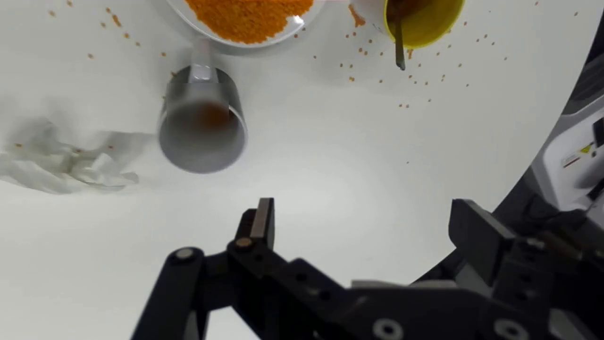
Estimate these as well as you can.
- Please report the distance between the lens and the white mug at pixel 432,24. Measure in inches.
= 13.2
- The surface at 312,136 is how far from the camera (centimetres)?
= 46.7
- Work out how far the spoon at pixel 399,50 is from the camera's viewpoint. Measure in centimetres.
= 30.7
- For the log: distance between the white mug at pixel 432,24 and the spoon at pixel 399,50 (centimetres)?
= 6.2
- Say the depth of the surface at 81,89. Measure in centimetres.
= 35.9
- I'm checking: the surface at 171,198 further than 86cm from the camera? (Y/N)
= N
